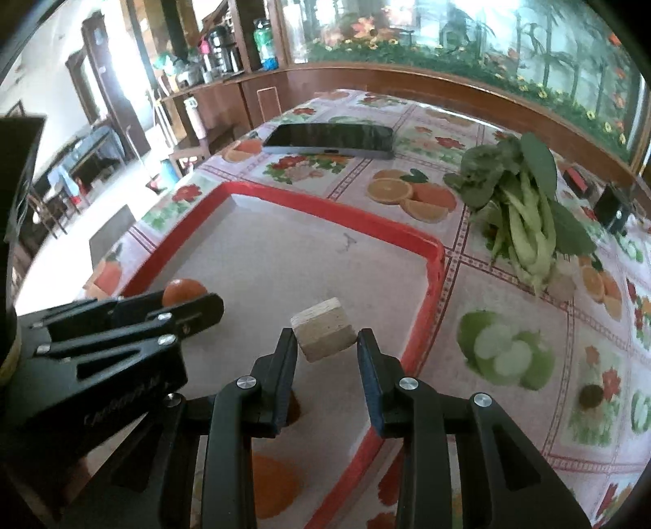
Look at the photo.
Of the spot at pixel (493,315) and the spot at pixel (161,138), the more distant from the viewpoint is the spot at pixel (161,138).
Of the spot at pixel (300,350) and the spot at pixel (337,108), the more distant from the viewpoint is the spot at pixel (337,108).
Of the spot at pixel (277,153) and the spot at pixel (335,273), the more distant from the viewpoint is the spot at pixel (277,153).
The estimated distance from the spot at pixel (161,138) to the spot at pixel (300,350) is 2284 mm.
